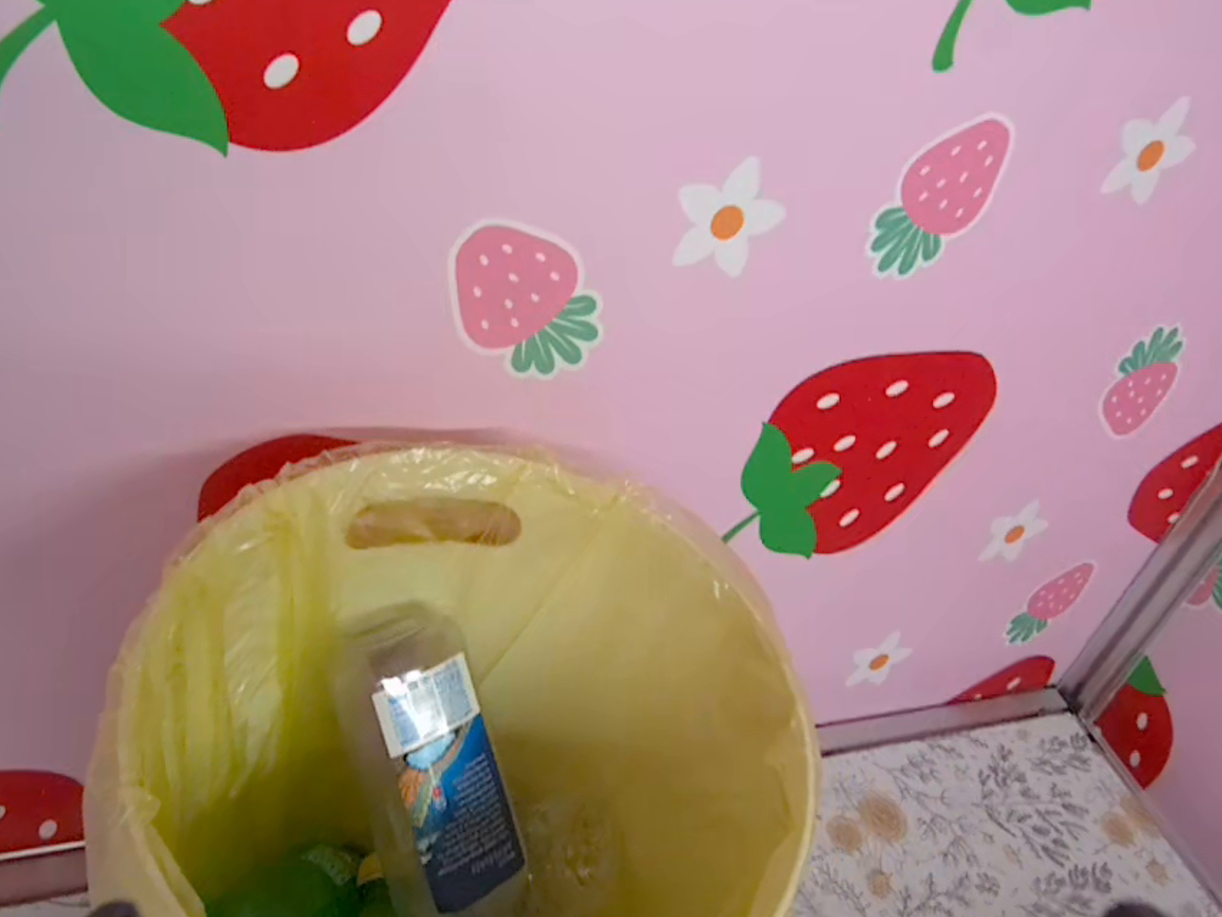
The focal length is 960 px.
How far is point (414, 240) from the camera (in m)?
0.446
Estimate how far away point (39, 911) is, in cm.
54.3
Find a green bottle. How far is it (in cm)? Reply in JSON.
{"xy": [283, 914], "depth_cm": 48.1}
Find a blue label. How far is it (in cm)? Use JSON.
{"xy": [456, 795], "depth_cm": 45.6}
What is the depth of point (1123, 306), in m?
0.648
